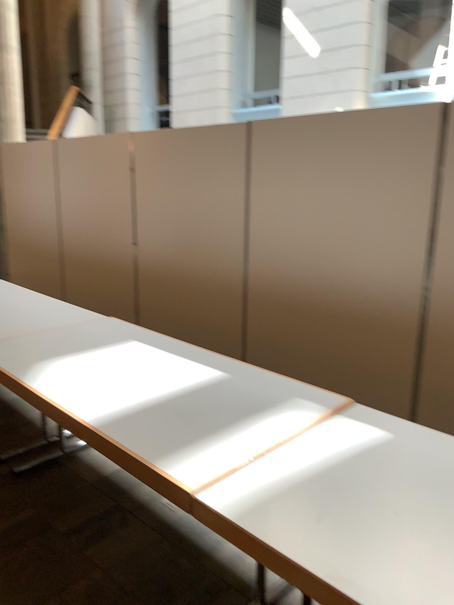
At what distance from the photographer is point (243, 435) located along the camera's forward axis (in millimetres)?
1673

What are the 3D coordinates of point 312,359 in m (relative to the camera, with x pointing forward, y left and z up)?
(3.15, -0.54, -0.40)

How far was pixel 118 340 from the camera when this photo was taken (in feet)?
8.68

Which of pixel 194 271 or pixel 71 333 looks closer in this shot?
pixel 71 333

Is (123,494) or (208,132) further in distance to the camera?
(208,132)

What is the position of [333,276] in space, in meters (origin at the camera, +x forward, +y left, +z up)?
(2.96, -0.63, 0.11)

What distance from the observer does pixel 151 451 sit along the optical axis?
1562 mm

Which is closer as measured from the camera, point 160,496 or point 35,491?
point 160,496

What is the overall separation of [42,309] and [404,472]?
249 centimetres

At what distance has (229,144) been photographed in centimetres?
337

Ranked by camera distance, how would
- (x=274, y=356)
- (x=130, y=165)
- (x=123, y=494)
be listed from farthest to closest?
(x=130, y=165) > (x=274, y=356) > (x=123, y=494)

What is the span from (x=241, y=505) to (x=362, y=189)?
77.2 inches

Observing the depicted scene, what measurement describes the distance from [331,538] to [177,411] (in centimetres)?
79

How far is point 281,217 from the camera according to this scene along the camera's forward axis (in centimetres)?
316

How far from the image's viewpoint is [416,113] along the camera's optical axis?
248 centimetres

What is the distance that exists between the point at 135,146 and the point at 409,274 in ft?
8.05

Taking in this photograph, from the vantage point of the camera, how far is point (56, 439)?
3055mm

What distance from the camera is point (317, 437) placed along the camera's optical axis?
5.48ft

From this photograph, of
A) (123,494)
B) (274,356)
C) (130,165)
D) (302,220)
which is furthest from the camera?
(130,165)

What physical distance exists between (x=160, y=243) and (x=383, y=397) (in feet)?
6.78

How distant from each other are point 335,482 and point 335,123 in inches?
80.7

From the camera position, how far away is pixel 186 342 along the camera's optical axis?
3.85m

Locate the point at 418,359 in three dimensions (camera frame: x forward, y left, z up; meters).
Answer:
(2.68, -1.02, -0.34)
